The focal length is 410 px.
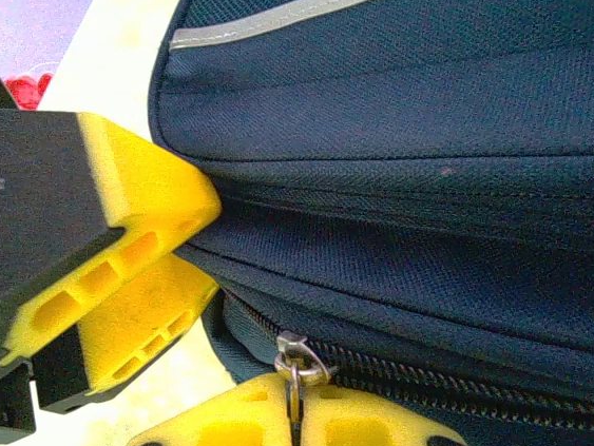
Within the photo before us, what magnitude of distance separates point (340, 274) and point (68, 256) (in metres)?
0.055

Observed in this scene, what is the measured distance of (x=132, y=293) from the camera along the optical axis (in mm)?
144

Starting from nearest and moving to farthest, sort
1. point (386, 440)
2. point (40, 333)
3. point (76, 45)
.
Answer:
point (386, 440) → point (40, 333) → point (76, 45)

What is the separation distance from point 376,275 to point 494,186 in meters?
0.028

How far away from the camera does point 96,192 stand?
0.087 m

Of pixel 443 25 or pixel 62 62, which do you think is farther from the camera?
pixel 62 62

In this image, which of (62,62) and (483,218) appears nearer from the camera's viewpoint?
(483,218)

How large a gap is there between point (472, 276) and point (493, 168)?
0.021 metres

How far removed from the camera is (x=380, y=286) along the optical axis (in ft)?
0.264

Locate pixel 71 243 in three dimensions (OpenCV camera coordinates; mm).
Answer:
(-45, 4, 81)

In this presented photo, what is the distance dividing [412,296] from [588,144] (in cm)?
3.7

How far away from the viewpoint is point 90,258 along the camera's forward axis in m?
0.085

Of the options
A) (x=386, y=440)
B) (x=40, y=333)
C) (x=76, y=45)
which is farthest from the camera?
(x=76, y=45)

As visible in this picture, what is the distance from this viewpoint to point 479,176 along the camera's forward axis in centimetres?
6.8

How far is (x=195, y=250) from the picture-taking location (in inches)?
4.53

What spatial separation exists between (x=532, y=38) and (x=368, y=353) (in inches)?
2.66

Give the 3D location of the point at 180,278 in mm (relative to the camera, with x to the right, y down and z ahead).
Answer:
(-42, 20, 148)

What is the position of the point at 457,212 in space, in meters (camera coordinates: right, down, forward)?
(0.028, -0.002, 0.073)

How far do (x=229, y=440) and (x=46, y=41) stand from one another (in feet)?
1.834

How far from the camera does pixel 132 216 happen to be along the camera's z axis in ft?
0.286

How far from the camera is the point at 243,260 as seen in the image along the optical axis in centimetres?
10.2

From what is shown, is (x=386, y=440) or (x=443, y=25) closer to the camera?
(x=386, y=440)

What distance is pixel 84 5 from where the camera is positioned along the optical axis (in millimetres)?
495
